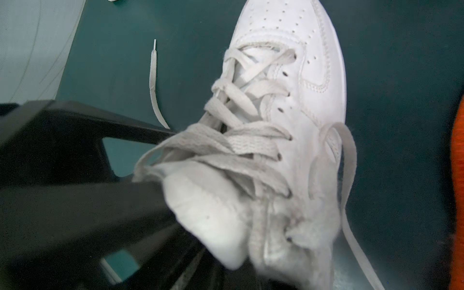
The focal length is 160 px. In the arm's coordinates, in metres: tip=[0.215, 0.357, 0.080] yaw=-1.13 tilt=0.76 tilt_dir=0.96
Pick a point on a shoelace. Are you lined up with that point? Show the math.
Shoelace: pixel (252, 143)
Spot straight below the gripper: (270, 212)
Error right in the picture ≈ 0.016 m, ignoring height (the point only appears left of the landing spot because of the viewpoint)
Error up in the picture ≈ 0.046 m
Picture right, in the arm's axes = (cos(yaw), sin(yaw)) = (cos(-1.13), sin(-1.13)) = (0.427, -0.904)
Picture up, in the arm's axes = (-sin(yaw), cos(yaw)) = (0.904, 0.427)
Move = error right · picture right + error up · picture up = 0.016 · (0.427, -0.904) + 0.046 · (0.904, 0.427) = (0.048, 0.005) m
Target = tip + move = (0.215, 0.357) + (0.048, 0.005) = (0.263, 0.362) m
Distance to move = √(0.048² + 0.005²) = 0.048 m
Lined up (within 0.02 m)? 0.048 ≥ 0.02, so no
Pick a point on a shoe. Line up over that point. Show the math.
Shoe: pixel (284, 97)
Spot straight below the gripper: (270, 212)
Error right in the picture ≈ 0.027 m
Error up in the picture ≈ 0.073 m
Picture right, in the arm's axes = (cos(yaw), sin(yaw)) = (cos(-1.13), sin(-1.13)) = (0.427, -0.904)
Picture up, in the arm's axes = (-sin(yaw), cos(yaw)) = (0.904, 0.427)
Move = error right · picture right + error up · picture up = 0.027 · (0.427, -0.904) + 0.073 · (0.904, 0.427) = (0.078, 0.007) m
Target = tip + move = (0.215, 0.357) + (0.078, 0.007) = (0.293, 0.364) m
Distance to move = √(0.078² + 0.007²) = 0.078 m
Lined up before moving (within 0.02 m)? 0.078 ≥ 0.02, so no
